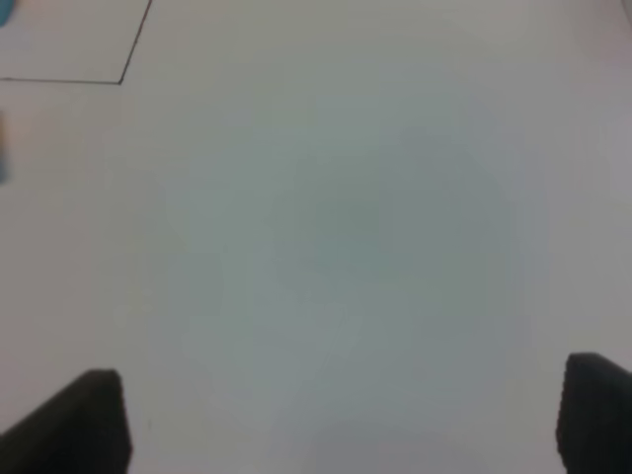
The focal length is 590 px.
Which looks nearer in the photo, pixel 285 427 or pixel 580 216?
pixel 285 427

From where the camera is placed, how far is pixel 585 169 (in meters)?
0.454

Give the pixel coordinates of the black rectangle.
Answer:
(121, 80)

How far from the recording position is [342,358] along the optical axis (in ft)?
1.144

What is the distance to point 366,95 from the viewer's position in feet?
1.666

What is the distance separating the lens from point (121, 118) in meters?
0.482

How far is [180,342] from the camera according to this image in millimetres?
355

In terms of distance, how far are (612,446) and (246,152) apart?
0.388m

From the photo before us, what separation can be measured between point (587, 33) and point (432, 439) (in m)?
0.442

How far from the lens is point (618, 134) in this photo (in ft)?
1.571

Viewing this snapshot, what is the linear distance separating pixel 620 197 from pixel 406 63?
215 millimetres

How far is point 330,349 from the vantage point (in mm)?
353

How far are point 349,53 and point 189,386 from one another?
345 millimetres

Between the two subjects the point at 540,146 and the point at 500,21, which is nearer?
the point at 540,146

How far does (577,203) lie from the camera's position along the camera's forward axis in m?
0.430

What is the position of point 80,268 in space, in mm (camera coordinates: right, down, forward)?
(-151, 18, 388)

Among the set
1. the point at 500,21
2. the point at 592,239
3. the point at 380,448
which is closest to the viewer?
the point at 380,448

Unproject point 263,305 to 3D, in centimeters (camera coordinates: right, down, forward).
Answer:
(-3.2, 4.0, 37.2)
